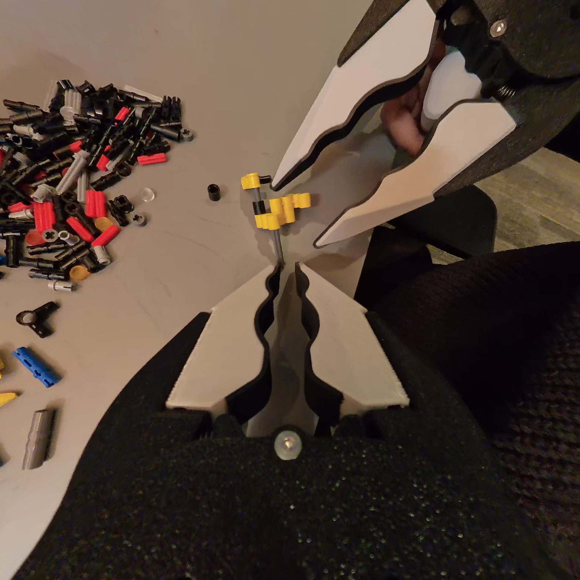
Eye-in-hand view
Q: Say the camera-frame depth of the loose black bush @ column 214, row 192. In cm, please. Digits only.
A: 15.7
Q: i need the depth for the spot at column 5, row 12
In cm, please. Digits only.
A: 15.3
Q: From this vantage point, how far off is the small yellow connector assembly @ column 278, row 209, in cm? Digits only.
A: 14.7
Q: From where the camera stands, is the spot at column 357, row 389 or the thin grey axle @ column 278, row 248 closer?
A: spot at column 357, row 389
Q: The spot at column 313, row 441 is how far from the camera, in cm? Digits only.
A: 5.3
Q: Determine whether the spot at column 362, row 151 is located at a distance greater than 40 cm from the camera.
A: No.
